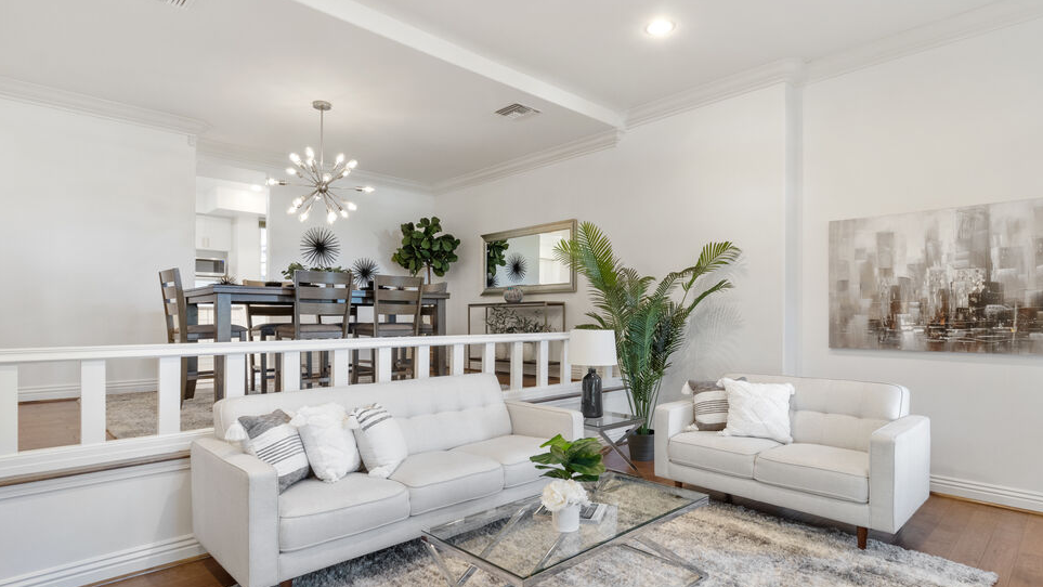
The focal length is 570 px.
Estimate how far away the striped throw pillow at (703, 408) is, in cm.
338.1
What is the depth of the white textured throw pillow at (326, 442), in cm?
241.4
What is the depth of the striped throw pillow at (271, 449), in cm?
231.4
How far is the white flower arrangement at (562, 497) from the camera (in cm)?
192.3
